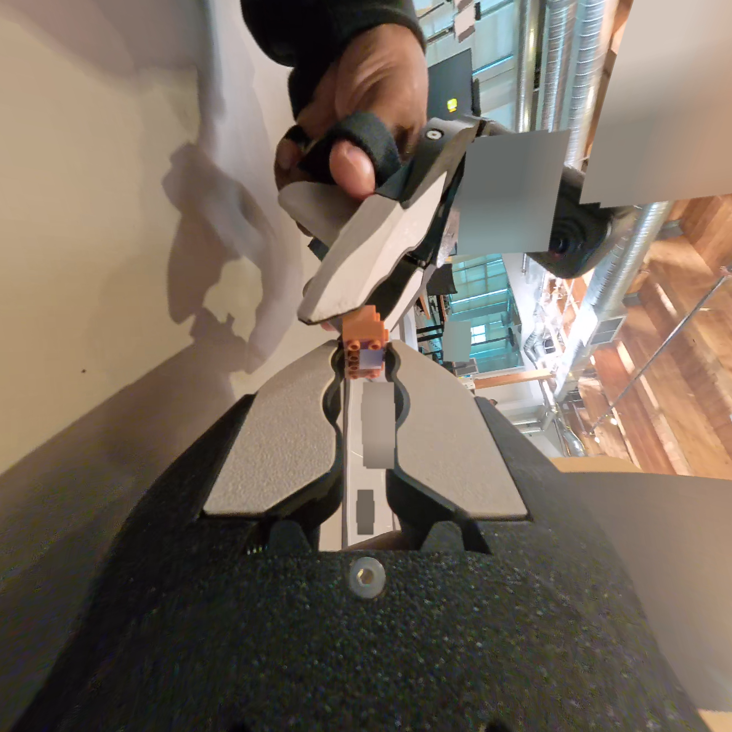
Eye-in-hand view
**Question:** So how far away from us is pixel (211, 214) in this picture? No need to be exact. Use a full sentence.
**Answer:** The camera is separated from pixel (211, 214) by 17 cm.

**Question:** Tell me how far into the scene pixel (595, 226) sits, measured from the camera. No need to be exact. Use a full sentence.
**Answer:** The z-distance from the camera to pixel (595, 226) is 15 cm.

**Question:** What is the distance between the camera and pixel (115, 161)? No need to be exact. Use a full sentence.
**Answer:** From the viewpoint of this photo, pixel (115, 161) is 12 cm away.

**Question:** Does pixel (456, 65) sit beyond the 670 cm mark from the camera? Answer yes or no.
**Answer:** No.

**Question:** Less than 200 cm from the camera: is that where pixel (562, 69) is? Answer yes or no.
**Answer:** No.

